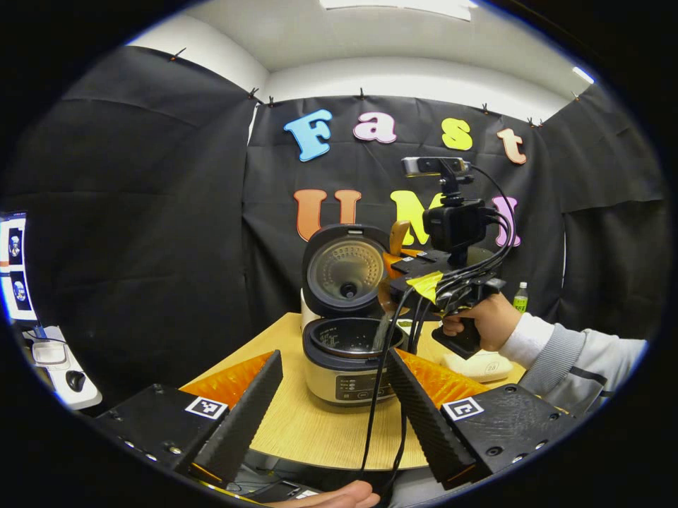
Operator: Does point (253, 109) sit beyond the 90 in mark from the camera? Return a boolean.
Robot: False
Operator: need distance the cooker at (348, 353) to the green bottle at (520, 298)
Give it in inches.
Robot: 28.3
Operator: Checking: how far is the green bottle at (520, 298) from my camera right now (inches)?
Robot: 24.6
Operator: Could you estimate how far the cooker at (348, 353) is from the camera (inches)?
Robot: 13.4
Operator: What's the range from the camera to point (239, 338) (inches)?
Robot: 38.0
Operator: Which has the larger distance to the camera, point (222, 268) or point (310, 333)?
Robot: point (222, 268)
Operator: Is it the case that point (359, 303) is closer to the camera than point (522, 224)? Return a boolean.
Robot: True
Operator: Let me know the depth of point (241, 250). Give it in inches.
Robot: 39.5
